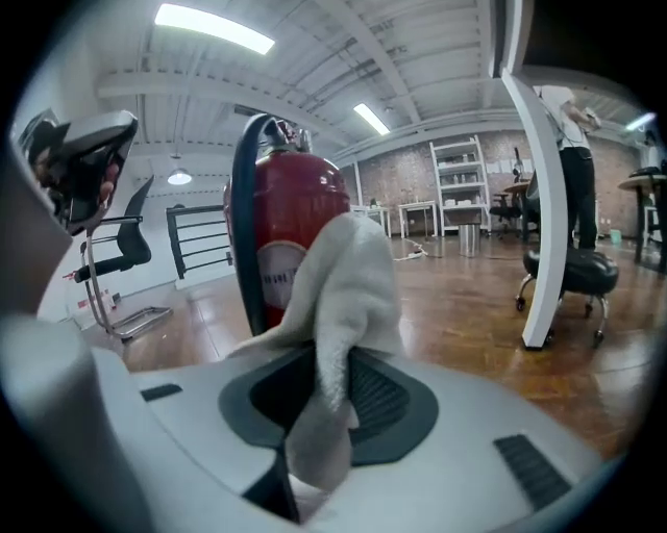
Between point column 375, row 130 and point column 201, row 162, how far is it? (in m) Tell me briefly.
Answer: They're about 5.01 m apart.
Between point column 330, row 152 and point column 474, row 240, how far is it? (in m) Tell me briefly.
Answer: They're about 4.63 m apart.
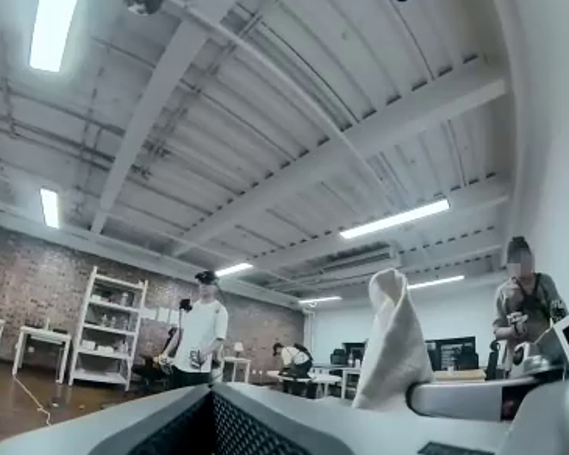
Between point column 357, row 145 and point column 181, row 228, how far is it? (in m) Tell me briefly.
Answer: They're about 3.25 m apart.
Between point column 173, row 292 and point column 119, row 153, how far is it? (in m) Tell me briefly.
Answer: They're about 3.66 m apart.
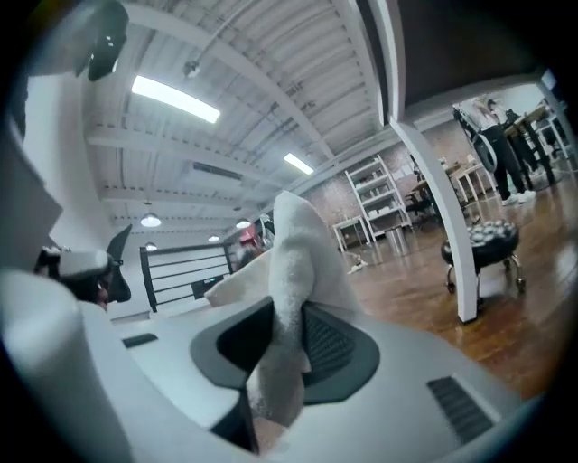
Between point column 308, row 199 and point column 228, row 210, how far is it? (in m) Tell me briefly.
Answer: They're about 3.56 m apart.
Between point column 365, row 236 and point column 321, row 169, how far is it? (in m) Tell me briefly.
Answer: They're about 2.51 m apart.
